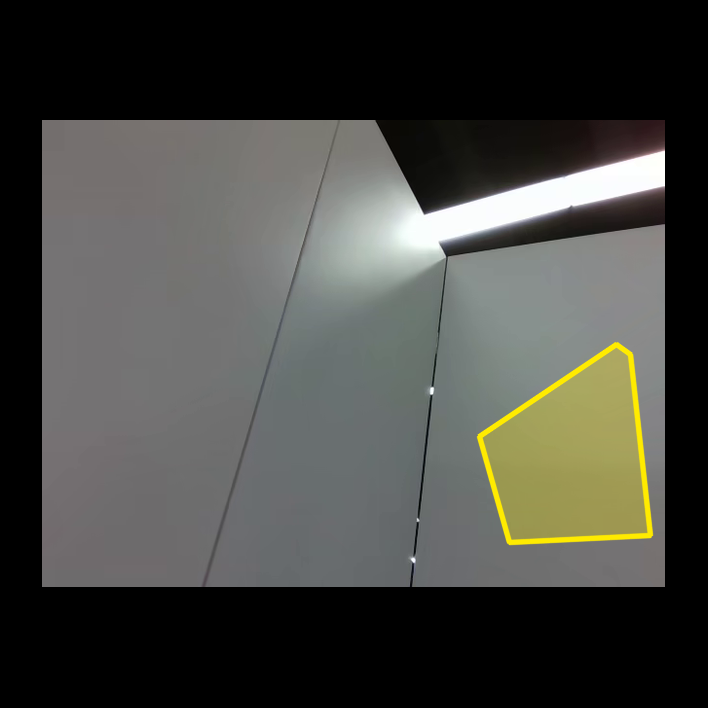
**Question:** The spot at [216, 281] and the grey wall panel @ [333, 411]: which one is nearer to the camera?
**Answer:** the spot at [216, 281]

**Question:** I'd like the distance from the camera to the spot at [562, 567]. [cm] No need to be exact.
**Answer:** around 76 centimeters

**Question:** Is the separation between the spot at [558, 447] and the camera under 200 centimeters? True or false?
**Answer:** true

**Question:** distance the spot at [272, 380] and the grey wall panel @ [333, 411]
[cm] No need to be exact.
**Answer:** around 13 centimeters

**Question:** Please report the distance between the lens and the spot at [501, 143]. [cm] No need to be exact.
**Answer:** around 250 centimeters

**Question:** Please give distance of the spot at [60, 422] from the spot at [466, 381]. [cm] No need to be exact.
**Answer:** around 73 centimeters

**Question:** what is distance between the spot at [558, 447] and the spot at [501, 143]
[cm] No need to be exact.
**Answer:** around 196 centimeters

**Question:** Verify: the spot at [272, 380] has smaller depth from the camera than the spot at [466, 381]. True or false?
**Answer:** true

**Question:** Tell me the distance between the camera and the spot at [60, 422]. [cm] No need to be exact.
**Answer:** around 37 centimeters

